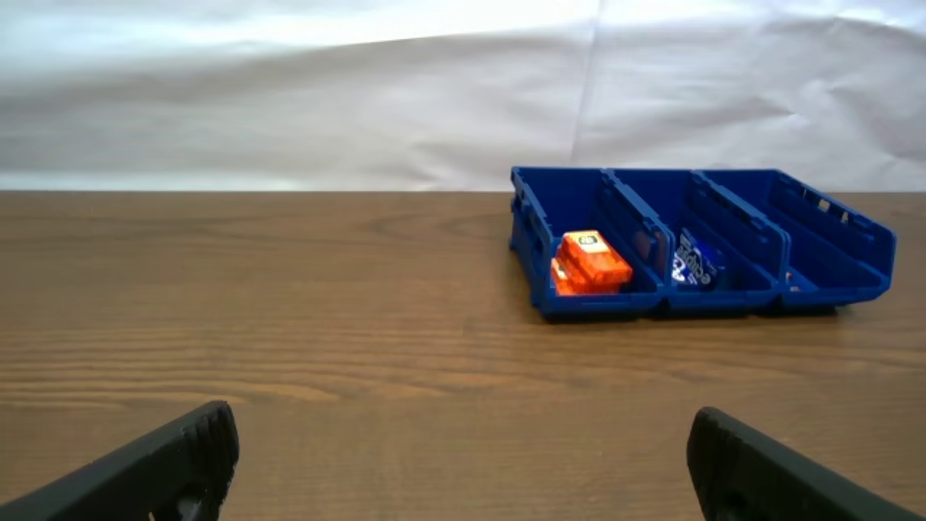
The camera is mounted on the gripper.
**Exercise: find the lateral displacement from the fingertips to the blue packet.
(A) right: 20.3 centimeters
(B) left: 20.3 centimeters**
(A) right: 20.3 centimeters

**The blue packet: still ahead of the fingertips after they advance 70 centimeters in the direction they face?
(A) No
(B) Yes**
(A) No

